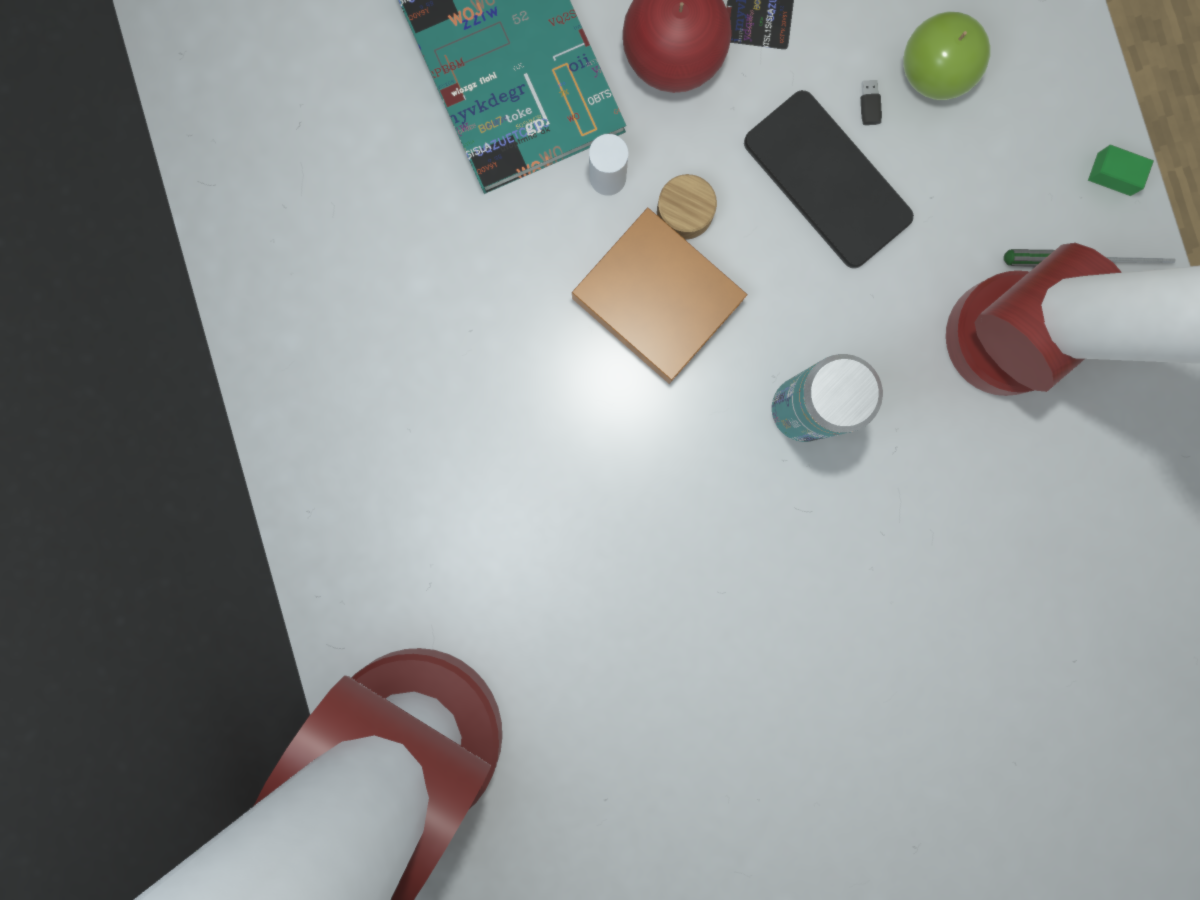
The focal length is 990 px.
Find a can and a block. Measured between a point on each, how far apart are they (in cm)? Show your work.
Can: pixel (828, 399), depth ≈ 65.9 cm
Block: pixel (1120, 170), depth ≈ 77.9 cm
Gap across the image ≈ 31.8 cm
Depth gap = 77.9 − 65.9 = 12.0 cm
Distance = √(gap across the image² + depth gap²) = √(31.8² + 12.0²) = 34.0 cm
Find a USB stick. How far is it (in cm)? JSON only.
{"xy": [870, 103], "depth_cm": 79.4}
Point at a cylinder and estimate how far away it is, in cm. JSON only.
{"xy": [608, 164], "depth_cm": 74.2}
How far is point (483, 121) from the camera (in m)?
0.788
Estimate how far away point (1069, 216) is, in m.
0.800
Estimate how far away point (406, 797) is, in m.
0.529
